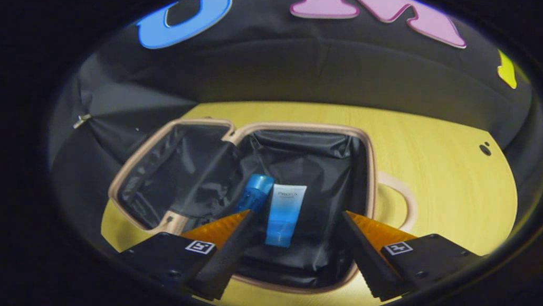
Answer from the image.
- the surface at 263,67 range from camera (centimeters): 35.4
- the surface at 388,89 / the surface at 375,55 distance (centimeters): 12.5
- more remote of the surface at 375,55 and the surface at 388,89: surface at 388,89
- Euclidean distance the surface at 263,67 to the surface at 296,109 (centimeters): 19.7
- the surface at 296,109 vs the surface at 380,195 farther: surface at 296,109
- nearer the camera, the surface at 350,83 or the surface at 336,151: surface at 336,151
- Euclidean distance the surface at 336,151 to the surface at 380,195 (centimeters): 11.6
